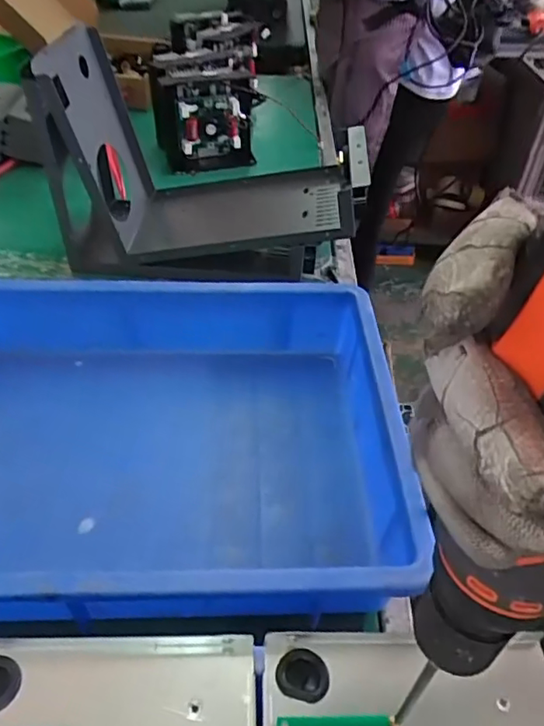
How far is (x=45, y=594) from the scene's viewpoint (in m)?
0.315

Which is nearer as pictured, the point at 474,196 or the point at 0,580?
the point at 0,580

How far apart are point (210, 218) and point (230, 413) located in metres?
0.353

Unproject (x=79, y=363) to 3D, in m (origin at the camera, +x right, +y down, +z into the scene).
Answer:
(-0.187, 0.000, 0.559)

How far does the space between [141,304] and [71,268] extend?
0.185 meters

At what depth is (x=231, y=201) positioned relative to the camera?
762mm

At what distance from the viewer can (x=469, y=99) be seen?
1755 mm

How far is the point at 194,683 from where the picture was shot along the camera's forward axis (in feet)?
0.943

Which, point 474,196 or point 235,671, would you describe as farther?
point 474,196

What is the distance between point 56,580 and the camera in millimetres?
320

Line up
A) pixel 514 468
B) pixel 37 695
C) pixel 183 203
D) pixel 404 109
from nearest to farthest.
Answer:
1. pixel 514 468
2. pixel 37 695
3. pixel 183 203
4. pixel 404 109

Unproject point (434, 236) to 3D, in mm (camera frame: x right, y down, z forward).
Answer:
(574, -445, 2024)

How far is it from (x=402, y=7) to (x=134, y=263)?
0.864 meters

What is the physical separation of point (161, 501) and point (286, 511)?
9.8cm

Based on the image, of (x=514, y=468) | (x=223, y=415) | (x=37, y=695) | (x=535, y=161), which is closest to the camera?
(x=514, y=468)

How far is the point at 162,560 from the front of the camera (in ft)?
1.403

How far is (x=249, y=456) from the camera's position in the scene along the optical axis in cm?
48.5

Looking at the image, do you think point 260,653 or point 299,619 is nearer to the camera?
point 260,653

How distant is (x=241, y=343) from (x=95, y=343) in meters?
0.141

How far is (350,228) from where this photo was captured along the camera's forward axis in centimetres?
61.3

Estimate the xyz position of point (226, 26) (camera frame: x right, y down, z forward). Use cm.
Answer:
(-8.5, -63.1, 107.7)

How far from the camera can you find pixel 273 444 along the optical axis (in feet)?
1.626

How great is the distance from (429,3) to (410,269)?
3.348 ft
